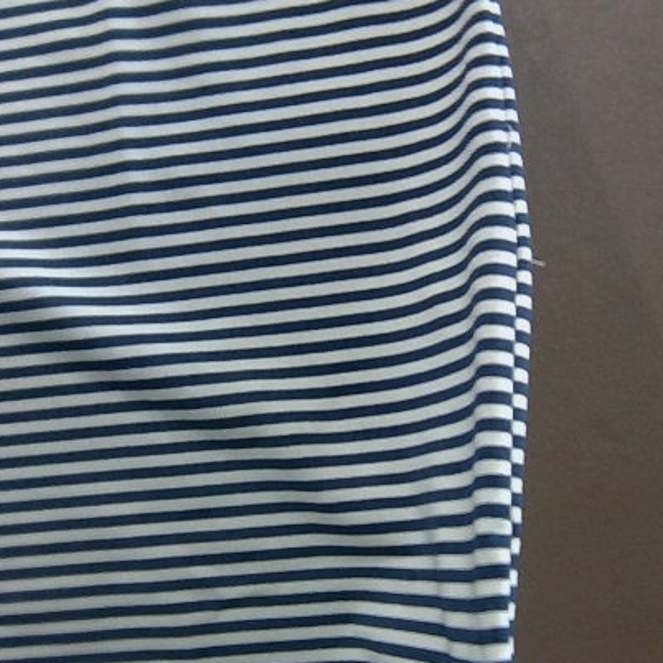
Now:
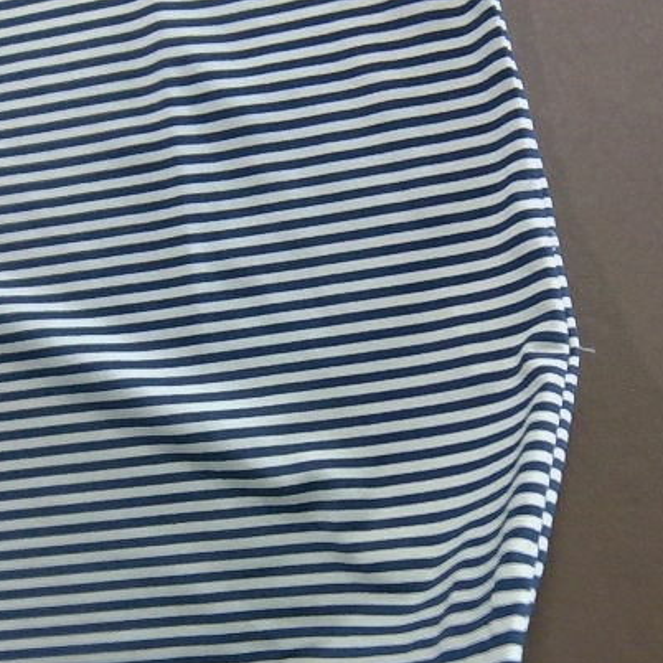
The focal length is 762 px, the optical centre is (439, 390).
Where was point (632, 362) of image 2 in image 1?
[612, 285]
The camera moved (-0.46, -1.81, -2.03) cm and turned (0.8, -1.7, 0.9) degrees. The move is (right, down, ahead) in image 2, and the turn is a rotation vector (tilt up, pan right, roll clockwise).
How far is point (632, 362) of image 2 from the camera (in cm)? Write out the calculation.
Match in image 1: (612, 285)
Lens distortion: small
Corrected for the turn = (612, 285) rotated by (-0.8, 1.7, -0.9) degrees = (634, 292)
Shift in y = 292 - 362 = -70 px
Pixels from centre = 292 - 390 = -98 px
Depth = (focal length × move down - pixels from centre × move ahead) / shift = (762 × (-1.81) - (-98) × (-2.03)) / (-70) = (-1379.22 - 198.94) / (-70) = -1578.16 / (-70) = 22.5 cm
